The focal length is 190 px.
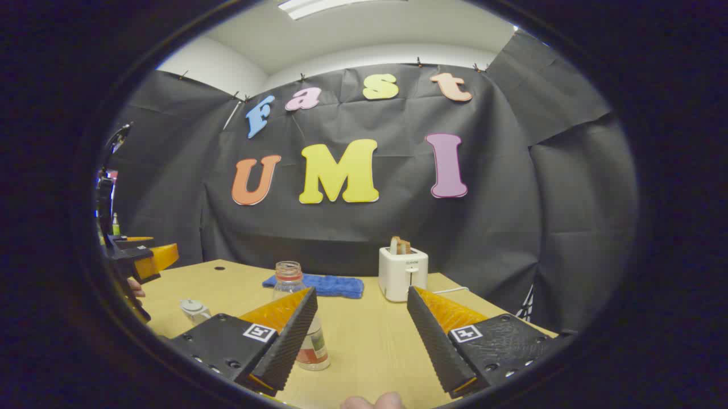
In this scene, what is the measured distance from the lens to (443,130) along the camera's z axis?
0.735 meters

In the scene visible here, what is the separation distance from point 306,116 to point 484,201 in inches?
42.24

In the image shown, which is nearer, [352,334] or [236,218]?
[352,334]

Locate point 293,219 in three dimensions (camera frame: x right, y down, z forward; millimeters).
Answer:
(-328, 56, 792)

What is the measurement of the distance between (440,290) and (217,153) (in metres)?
1.701

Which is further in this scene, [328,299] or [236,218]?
[236,218]

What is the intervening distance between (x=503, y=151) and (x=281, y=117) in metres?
1.291

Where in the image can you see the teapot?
(195,309)

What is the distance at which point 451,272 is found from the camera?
2.231 ft

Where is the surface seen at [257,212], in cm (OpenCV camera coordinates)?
(-55.7, 2.3, 83.1)

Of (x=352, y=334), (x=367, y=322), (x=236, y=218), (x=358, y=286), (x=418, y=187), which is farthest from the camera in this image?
(x=236, y=218)

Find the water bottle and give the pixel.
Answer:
(311, 346)

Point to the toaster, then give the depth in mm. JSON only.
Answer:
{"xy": [402, 272], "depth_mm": 478}

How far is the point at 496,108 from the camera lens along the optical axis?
65.2 cm

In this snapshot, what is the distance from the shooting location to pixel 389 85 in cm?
87.9

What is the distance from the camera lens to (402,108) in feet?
2.687

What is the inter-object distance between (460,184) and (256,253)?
3.419 feet

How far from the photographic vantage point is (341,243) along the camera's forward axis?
0.745 metres

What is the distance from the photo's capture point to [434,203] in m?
0.698

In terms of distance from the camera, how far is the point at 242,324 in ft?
0.198
